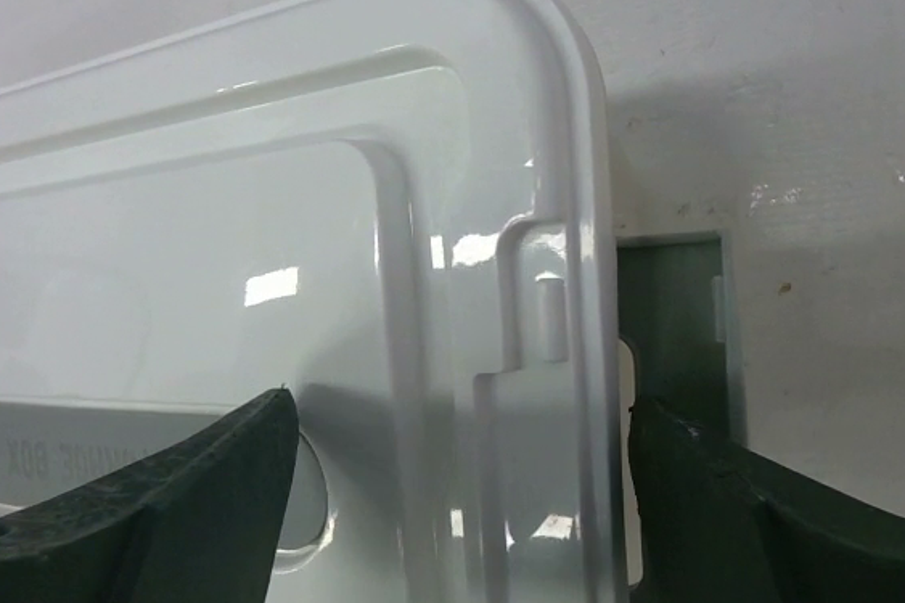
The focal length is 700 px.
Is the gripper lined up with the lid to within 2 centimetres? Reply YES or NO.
NO.
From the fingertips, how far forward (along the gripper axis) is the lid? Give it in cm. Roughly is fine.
3 centimetres.
